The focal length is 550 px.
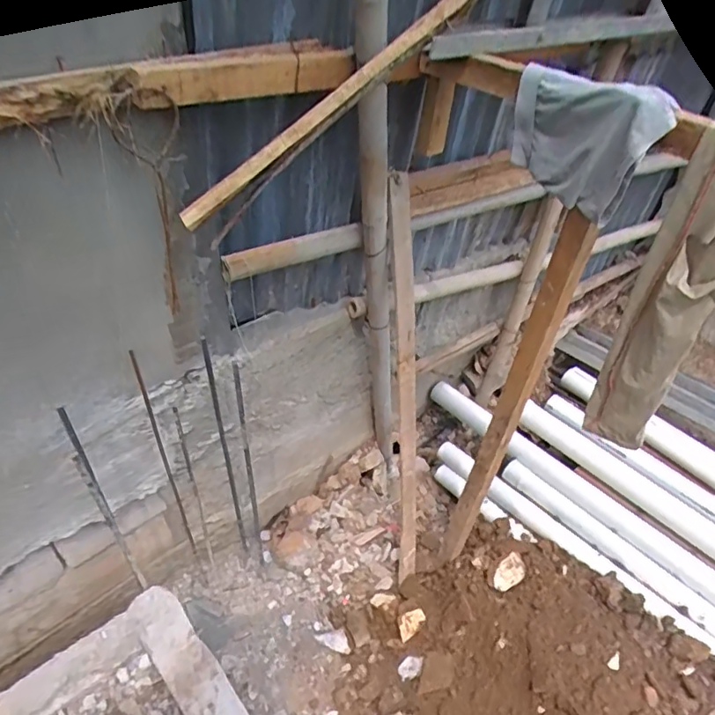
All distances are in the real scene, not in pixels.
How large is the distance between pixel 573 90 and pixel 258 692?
1526mm

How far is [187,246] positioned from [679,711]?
58.11 inches

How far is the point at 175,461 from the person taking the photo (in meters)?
1.320

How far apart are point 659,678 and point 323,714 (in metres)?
0.828

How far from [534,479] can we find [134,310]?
1270 millimetres

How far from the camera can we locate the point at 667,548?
1.545 metres

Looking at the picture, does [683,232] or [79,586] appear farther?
[79,586]

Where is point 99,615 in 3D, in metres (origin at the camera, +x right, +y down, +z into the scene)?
(-0.667, 0.669, 1.418)

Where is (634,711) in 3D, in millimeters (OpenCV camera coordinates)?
(619, 792, 1225)

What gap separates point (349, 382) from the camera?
161.1cm

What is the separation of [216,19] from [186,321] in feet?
1.813

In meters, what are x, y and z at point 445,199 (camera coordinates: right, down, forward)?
(0.209, -0.377, 1.306)

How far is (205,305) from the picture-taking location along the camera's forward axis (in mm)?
1113

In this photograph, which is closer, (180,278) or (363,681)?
(180,278)

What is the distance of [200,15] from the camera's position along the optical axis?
77.1 centimetres

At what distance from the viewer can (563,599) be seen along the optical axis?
1.454 m

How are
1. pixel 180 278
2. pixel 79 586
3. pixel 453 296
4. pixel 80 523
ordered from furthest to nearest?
1. pixel 453 296
2. pixel 79 586
3. pixel 80 523
4. pixel 180 278

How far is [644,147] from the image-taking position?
759 millimetres

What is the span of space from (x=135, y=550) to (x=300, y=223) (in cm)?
93.0

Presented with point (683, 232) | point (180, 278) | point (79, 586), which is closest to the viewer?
point (683, 232)

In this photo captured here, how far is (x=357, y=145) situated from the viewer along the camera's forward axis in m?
1.076

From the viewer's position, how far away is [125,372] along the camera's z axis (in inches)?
42.96

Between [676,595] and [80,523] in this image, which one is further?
[676,595]
